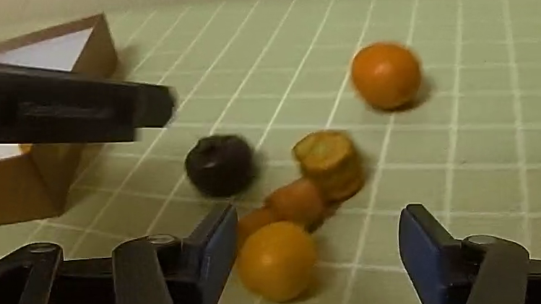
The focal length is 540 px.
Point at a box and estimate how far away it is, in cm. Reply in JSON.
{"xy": [3, 185], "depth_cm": 27.4}
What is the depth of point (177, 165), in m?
0.318
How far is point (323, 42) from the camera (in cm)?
42.4
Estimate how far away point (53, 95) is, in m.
0.145
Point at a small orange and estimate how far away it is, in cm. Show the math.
Position in the image: (384, 71)
Opposite edges: (351, 76), (421, 76)
Size in pixels = 421 - 351 = 70 px
Real size ≈ 4.2 cm
Depth = focal length × real size / size in pixels = 540 × 4.2 / 70 = 32.4 cm
